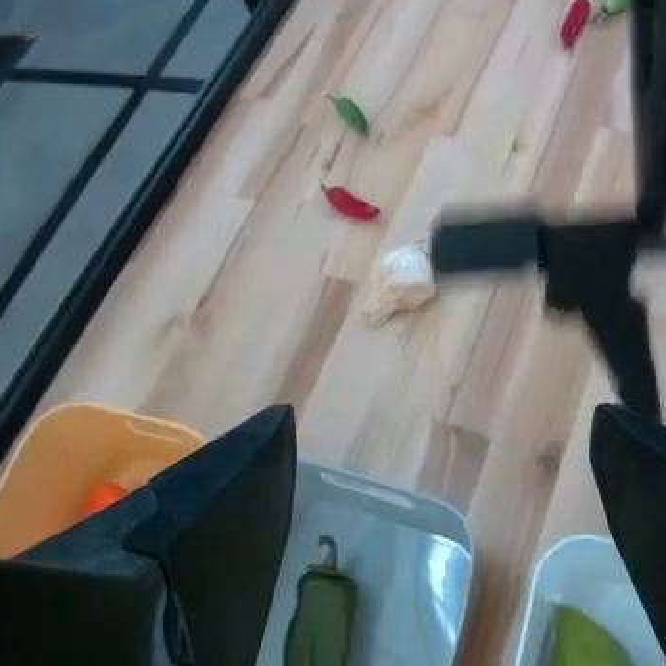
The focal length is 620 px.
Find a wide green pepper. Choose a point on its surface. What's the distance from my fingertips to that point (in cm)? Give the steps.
Where the fingertips would meet: at (444, 437), depth: about 11.0 cm
Wide green pepper: at (317, 632), depth: about 33.7 cm
Forward = object depth - fingertip depth = 33.7 - 11.0 = 22.7 cm
Right of the fingertips: about -4.8 cm
Down from the fingertips: about 14.6 cm
Total distance = sqrt(forward^2 + right^2 + down^2) = sqrt(22.7^2 + (-4.8)^2 + 14.6^2) = 27.4 cm
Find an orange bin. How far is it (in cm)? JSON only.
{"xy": [87, 446], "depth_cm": 40.9}
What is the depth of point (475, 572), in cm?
34.5
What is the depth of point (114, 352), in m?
0.505
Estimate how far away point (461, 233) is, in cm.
19.6
